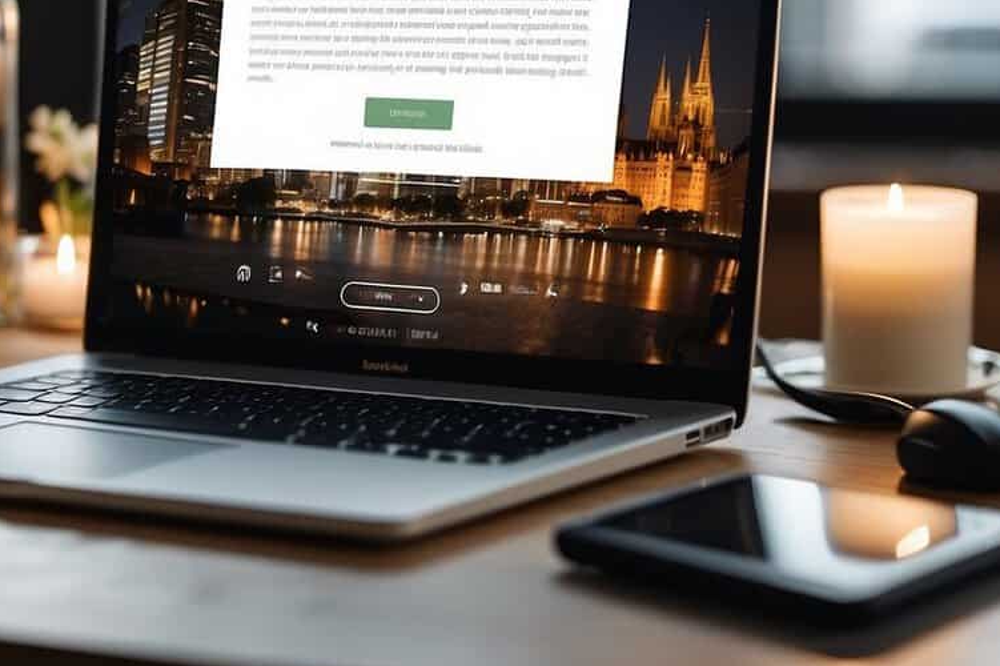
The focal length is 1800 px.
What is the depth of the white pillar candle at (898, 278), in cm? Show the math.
Edge pixels: (901, 184), (901, 398)
Actual size ≈ 12.3 cm
Size in pixels = 398 − 184 = 214 px
Depth = focal length × actual size / size in pixels = 1800 × 12.3 / 214 = 103.5 cm
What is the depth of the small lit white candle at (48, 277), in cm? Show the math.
Edge pixels: (61, 235), (61, 332)
Actual size ≈ 7.1 cm
Size in pixels = 332 − 235 = 97 px
Depth = focal length × actual size / size in pixels = 1800 × 7.1 / 97 = 131.8 cm
